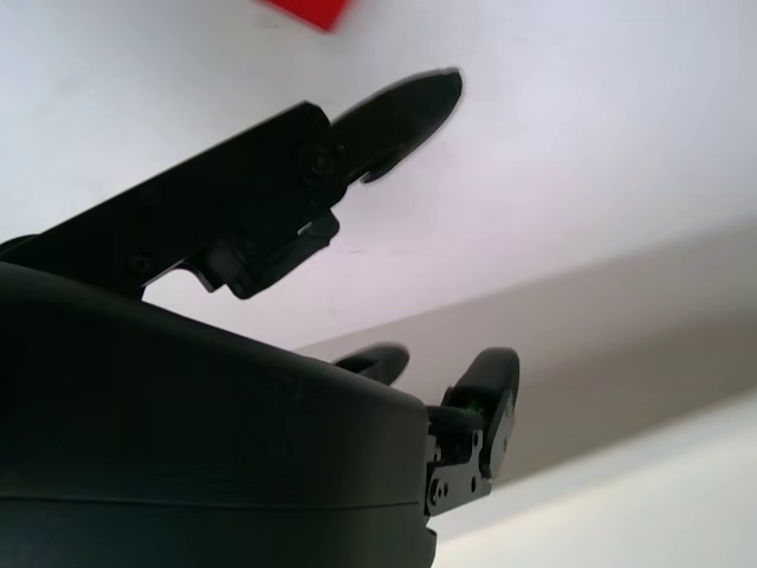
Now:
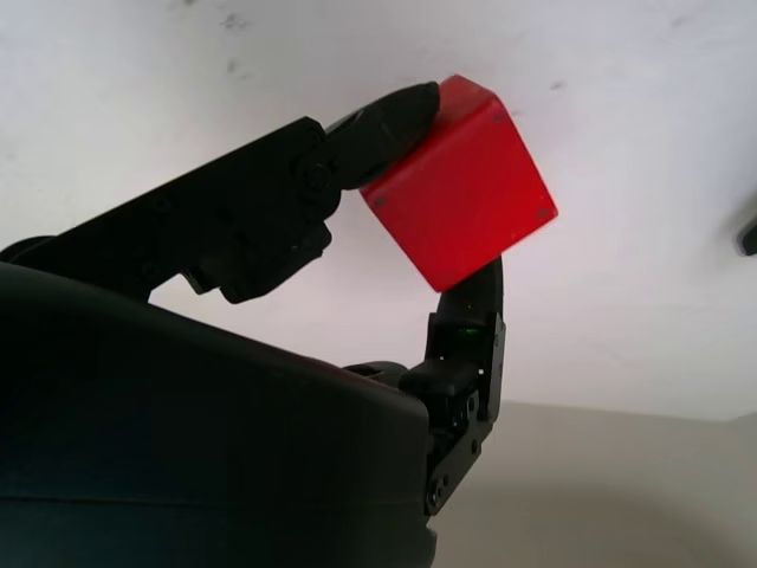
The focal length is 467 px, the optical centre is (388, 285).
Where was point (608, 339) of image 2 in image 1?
[683, 164]
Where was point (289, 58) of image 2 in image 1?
out of view
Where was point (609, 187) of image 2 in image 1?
out of view
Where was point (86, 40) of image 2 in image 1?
[142, 50]
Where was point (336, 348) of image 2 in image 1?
[424, 273]
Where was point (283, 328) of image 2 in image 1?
[372, 271]
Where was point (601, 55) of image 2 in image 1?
out of view
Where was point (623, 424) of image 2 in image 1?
[717, 250]
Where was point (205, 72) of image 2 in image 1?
[249, 37]
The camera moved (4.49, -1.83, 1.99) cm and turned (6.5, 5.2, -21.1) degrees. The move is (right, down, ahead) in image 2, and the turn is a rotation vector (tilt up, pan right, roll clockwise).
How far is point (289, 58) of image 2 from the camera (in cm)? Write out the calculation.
In image 1: out of view, so can't triangulate
Estimated depth ≈ 23.1 cm
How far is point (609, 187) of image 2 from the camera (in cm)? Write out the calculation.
In image 1: out of view, so can't triangulate
Estimated depth ≈ 30.6 cm
